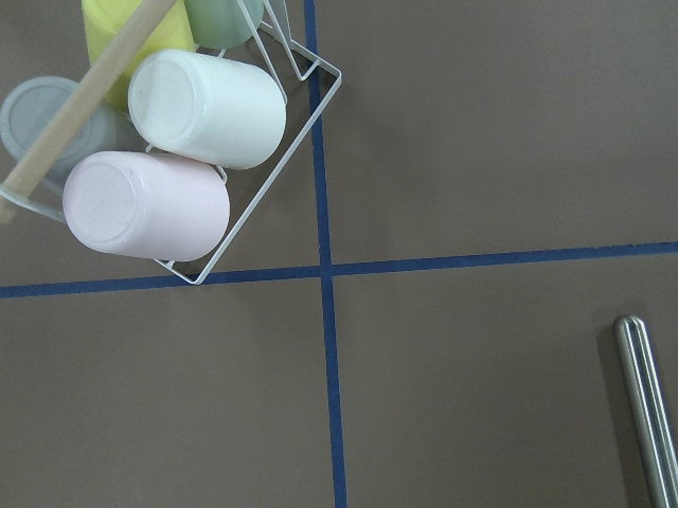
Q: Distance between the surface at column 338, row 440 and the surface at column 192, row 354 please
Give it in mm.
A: Best guess: 144 mm.
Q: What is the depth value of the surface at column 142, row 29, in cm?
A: 27.7 cm.
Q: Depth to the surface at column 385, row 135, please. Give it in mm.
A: Estimated at 442 mm.
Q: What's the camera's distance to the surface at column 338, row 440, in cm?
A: About 41.2 cm from the camera.
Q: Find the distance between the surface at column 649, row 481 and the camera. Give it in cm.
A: 38.9 cm from the camera.
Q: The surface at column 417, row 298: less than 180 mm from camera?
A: no
